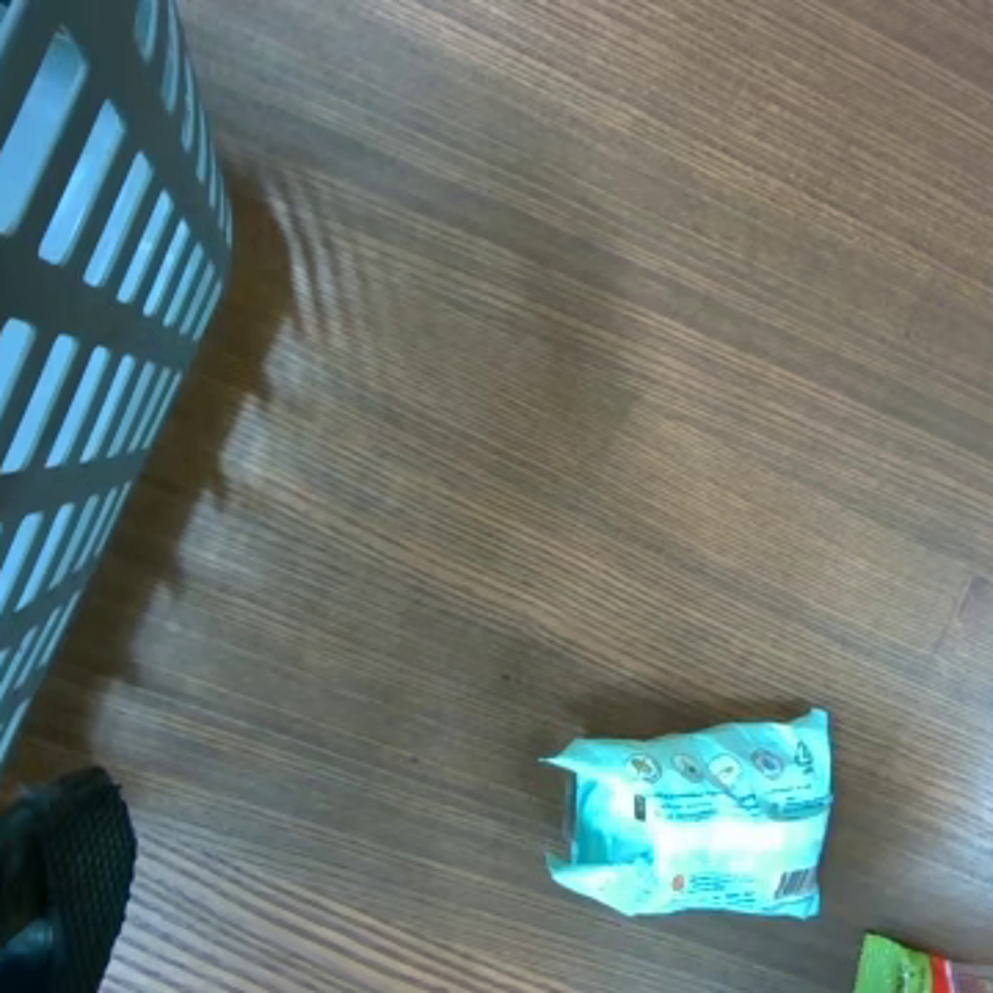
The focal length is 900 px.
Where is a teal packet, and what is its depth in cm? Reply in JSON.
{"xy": [696, 831], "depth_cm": 31.1}
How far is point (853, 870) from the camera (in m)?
0.369
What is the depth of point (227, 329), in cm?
31.8
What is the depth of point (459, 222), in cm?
33.0
